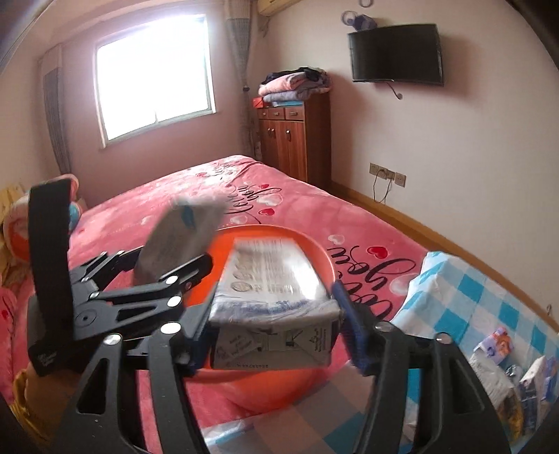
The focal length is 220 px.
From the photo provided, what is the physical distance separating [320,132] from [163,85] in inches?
75.00

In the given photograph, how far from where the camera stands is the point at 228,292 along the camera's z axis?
10.0 centimetres

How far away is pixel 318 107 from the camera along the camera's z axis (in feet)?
5.414

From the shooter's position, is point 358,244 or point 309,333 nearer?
point 309,333

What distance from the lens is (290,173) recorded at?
216.1 cm

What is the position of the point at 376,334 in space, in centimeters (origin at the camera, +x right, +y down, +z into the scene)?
(3.6, 3.9, 6.9)

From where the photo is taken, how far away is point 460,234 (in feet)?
3.552

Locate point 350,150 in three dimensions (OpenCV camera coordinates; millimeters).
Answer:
(608, -710, 1736)

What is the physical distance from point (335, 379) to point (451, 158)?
4.591ft

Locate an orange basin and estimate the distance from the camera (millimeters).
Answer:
(316, 246), 239 millimeters

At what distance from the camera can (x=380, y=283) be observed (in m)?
0.466

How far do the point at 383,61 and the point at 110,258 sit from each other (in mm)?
1653

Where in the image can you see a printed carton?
(276, 279)

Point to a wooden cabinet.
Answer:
(293, 140)

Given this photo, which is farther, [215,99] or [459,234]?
[215,99]

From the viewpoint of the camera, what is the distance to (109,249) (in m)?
0.689

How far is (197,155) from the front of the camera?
7.710ft

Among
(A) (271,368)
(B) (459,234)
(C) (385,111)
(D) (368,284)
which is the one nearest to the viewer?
(A) (271,368)

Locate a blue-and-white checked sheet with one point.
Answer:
(489, 290)

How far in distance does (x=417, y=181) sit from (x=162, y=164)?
8.409ft

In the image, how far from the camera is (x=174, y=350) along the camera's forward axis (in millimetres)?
62
